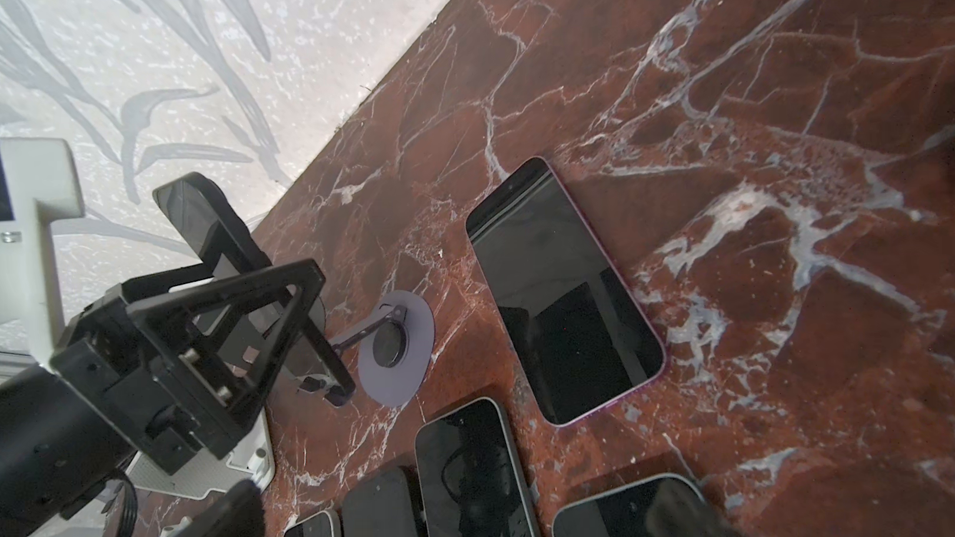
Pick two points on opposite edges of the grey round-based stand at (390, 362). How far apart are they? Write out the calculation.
Actual size ≈ 8.4 cm
Endpoints: (374, 399), (421, 297)
Size in pixels = √((421 - 374)² + (399 - 297)²) = 112 px
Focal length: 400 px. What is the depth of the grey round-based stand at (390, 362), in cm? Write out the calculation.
Depth = focal length · actual size / size in pixels = 400 · 8.4 / 112 = 30.0 cm
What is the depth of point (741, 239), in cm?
18.4
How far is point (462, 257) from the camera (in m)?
0.29
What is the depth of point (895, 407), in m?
0.14
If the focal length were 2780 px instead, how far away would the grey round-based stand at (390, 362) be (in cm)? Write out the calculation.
Depth = focal length · actual size / size in pixels = 2780 · 8.4 / 112 = 208.5 cm
